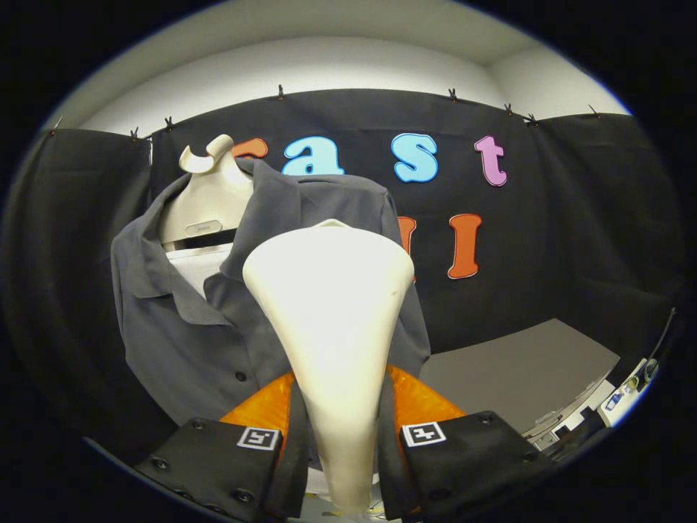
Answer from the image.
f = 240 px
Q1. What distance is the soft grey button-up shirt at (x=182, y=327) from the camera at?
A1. 9.4 in

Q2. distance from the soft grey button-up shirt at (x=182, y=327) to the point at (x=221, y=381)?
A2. 4.3 in

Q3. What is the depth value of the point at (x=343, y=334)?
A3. 4.2 in

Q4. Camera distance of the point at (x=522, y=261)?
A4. 41.4 in

